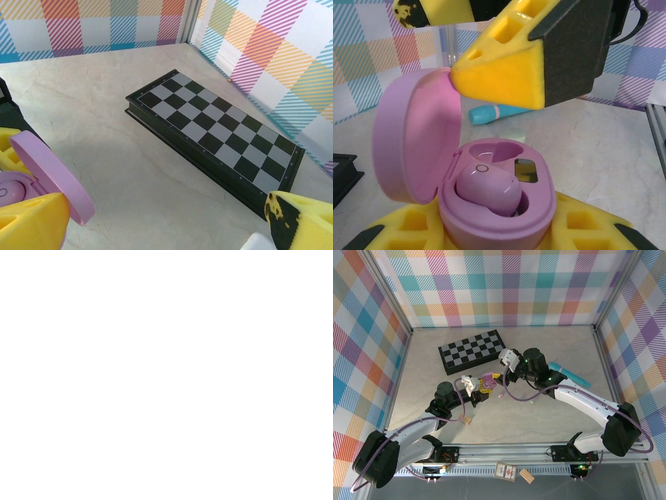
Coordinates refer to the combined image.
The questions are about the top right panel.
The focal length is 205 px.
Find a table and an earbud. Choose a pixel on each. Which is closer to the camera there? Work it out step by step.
Table: pixel (593, 151), depth ≈ 42.8 cm
Earbud: pixel (488, 190), depth ≈ 5.8 cm
Compare the depths: 5.8 < 42.8
Answer: earbud
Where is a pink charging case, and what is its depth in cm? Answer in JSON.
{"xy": [541, 205], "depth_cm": 6.0}
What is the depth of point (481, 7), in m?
0.169
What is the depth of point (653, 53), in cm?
57.7
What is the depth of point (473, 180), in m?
0.061
